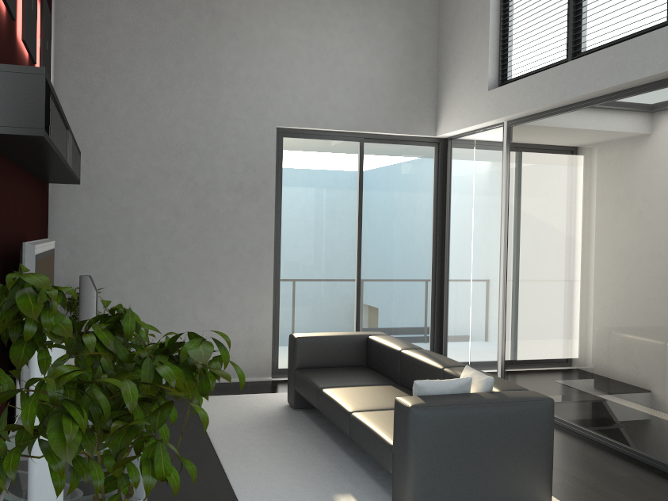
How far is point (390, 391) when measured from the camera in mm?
5355

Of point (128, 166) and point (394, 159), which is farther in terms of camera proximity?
point (394, 159)

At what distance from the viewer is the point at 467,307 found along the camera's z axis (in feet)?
24.9

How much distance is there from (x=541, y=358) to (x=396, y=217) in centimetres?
246

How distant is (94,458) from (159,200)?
3257 mm

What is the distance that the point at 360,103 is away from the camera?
7.69m

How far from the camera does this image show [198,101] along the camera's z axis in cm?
717

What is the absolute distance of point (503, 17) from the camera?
6.89 m

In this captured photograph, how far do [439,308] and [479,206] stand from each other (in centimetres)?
143

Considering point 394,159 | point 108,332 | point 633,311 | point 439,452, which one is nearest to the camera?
point 108,332

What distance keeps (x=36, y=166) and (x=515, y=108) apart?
13.5ft

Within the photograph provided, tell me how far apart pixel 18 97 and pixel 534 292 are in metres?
4.74

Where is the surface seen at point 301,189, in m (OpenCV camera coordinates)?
(-0.35, -0.66, 7.63)

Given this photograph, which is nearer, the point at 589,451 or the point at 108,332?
the point at 108,332

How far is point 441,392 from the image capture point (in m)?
4.11

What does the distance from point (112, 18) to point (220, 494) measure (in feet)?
15.9

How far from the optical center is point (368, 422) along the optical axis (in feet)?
14.7

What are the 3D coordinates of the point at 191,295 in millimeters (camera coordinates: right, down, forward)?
(-1468, 460, 7205)

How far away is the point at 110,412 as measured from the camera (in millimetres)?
1064

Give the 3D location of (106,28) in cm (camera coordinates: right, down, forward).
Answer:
(-225, -219, 687)

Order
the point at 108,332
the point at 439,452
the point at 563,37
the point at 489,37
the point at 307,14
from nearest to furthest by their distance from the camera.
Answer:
the point at 108,332 → the point at 439,452 → the point at 563,37 → the point at 489,37 → the point at 307,14

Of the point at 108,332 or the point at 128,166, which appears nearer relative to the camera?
the point at 108,332

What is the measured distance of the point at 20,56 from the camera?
14.9 feet
